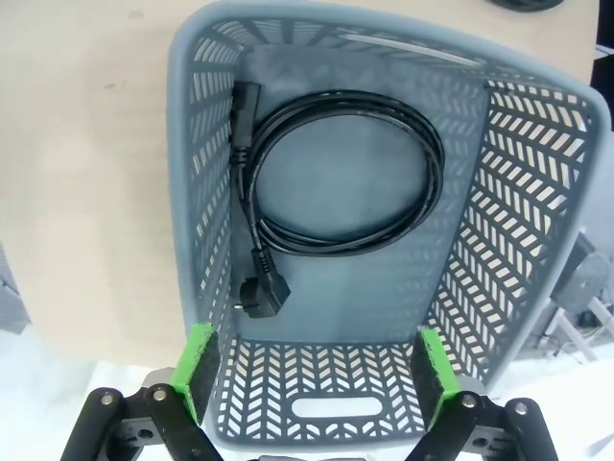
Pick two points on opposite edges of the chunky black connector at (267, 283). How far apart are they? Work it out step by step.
True size ≈ 3.8 cm
Opposite edges: (243, 283), (286, 283)
Size in the image = 286 - 243 = 43 px
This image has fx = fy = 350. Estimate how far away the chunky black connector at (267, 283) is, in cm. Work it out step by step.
Distance = focal length × true size / size in the image = 350 × 3.8 / 43 = 30.9 cm
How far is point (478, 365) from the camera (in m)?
0.249
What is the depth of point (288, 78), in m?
0.230
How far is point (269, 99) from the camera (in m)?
0.236
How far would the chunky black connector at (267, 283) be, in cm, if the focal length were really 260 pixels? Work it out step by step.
Distance = focal length × true size / size in the image = 260 × 3.8 / 43 = 23.0 cm
